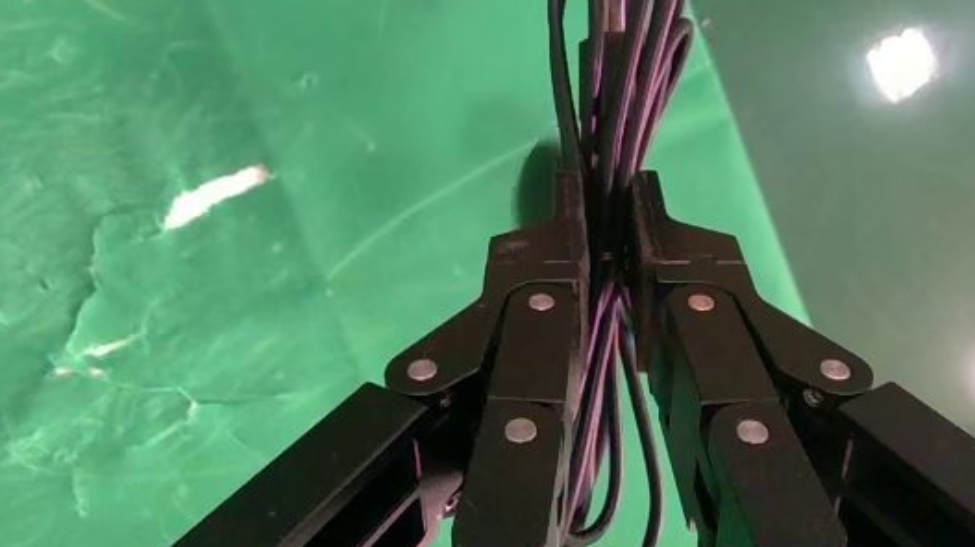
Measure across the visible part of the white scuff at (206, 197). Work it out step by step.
True size ≈ 4.7 cm
Edge pixels: (163, 220), (265, 166)
Size in pixels = √((265 − 163)² + (220 − 166)²) = 115 px
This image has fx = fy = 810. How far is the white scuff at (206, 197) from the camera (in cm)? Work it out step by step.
Depth = focal length × true size ÷ size in pixels = 810 × 4.7 ÷ 115 = 33.1 cm
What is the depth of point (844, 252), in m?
0.524
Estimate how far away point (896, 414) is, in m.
0.093
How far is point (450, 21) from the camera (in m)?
0.405
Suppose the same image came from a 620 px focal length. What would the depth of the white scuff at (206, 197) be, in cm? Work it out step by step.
Depth = focal length × true size ÷ size in pixels = 620 × 4.7 ÷ 115 = 25.3 cm
